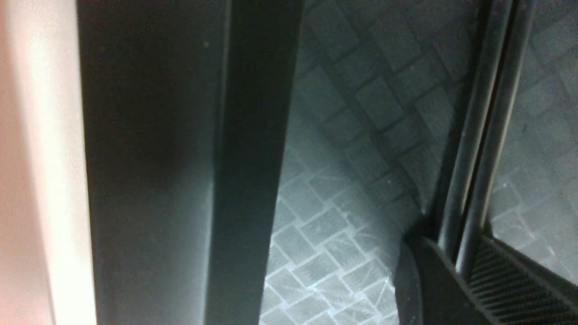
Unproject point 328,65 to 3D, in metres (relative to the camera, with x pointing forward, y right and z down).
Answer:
(0.093, 0.009, -0.023)

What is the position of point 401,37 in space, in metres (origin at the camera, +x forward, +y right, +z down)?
(0.091, 0.025, -0.029)

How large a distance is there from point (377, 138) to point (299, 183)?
24 mm

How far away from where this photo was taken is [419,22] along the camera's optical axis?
3.53 inches

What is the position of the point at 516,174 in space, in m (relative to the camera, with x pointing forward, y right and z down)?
(0.105, 0.058, 0.002)

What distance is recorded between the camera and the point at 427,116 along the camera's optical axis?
0.098 meters

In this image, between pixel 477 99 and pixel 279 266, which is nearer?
pixel 477 99

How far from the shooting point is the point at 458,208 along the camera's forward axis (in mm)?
107

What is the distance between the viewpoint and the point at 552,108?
0.322 feet

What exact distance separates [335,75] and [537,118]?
5.0 cm

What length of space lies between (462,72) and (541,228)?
0.170 ft

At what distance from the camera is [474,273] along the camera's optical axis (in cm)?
10.7

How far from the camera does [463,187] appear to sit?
0.105 m

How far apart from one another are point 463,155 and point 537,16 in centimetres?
3.4

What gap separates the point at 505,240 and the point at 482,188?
0.069 feet

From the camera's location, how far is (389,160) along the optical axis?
0.103 metres

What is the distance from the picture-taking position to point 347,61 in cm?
9.3

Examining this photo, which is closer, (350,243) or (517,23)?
(517,23)

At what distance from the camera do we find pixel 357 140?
101 mm

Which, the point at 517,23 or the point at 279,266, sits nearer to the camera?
the point at 517,23
